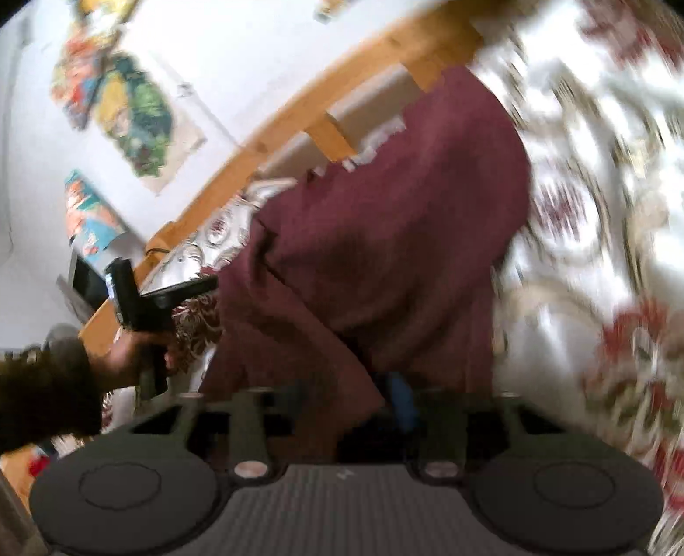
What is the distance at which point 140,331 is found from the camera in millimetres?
340

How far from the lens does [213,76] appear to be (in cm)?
50.3

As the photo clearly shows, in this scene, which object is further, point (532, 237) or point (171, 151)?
point (171, 151)

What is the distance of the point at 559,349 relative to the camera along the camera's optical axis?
116 mm

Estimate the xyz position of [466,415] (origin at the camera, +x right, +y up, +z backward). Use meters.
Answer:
(0.032, -0.035, -0.074)

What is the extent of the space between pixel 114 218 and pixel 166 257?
0.460 m

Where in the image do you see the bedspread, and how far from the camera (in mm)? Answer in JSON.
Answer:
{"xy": [583, 255], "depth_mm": 135}

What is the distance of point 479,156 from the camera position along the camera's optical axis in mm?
191

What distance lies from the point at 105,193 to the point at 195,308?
26.10 inches

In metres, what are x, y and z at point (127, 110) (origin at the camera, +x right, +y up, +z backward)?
(-0.515, 0.414, -0.579)

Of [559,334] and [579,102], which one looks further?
[579,102]

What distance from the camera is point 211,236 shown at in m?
0.547

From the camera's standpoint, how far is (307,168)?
533mm

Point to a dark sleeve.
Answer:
(41, 395)

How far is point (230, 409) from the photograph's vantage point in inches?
3.03

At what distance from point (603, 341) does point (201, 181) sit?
0.758 metres

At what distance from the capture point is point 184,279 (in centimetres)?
52.3

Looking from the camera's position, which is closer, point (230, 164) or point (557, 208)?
point (557, 208)

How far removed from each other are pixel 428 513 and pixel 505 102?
284 mm
